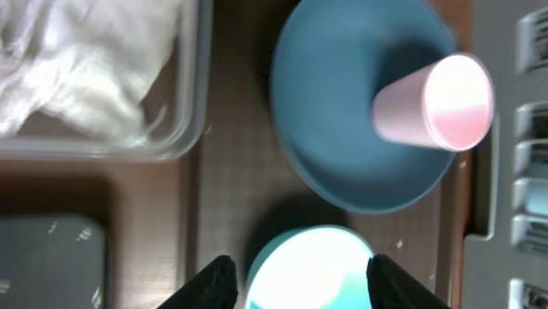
Prompt: How far past the fingertips, in the pointing direction, is the pink cup? Roughly is fine. Tell me briefly.
Response: Roughly 7 inches ahead of the tips.

Prompt: How much further along its pointing direction must the tool tip go to reach the level of the white tissue? Roughly is fine. Tell me briefly.
Response: Estimated 5 inches.

Prompt: Alignment to the pink cup, two components please: lateral and vertical. Roughly is fine. Tell me briefly.
Response: 4 inches right and 0 inches up should do it.

